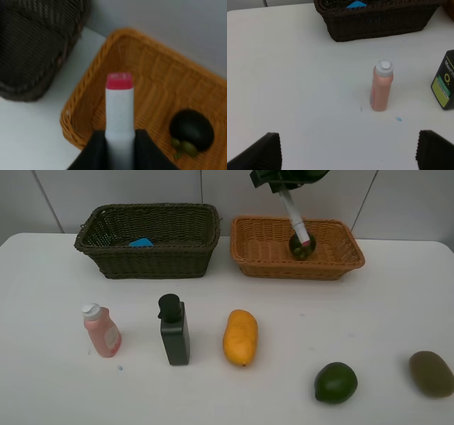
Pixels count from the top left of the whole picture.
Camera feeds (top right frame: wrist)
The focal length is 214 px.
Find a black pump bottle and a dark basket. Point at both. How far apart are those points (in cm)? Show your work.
Black pump bottle: at (445, 85), depth ~ 38.7 cm
Dark basket: at (379, 25), depth ~ 53.2 cm
Gap across the image ~ 17.6 cm
Depth gap = 53.2 - 38.7 = 14.5 cm
Total distance = sqrt(gap across the image**2 + depth gap**2) = sqrt(17.6**2 + 14.5**2) = 22.8 cm
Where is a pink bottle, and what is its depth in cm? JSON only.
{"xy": [382, 90], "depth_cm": 36.5}
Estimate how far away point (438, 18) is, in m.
0.610
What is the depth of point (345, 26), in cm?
51.9
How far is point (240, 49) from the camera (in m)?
0.561
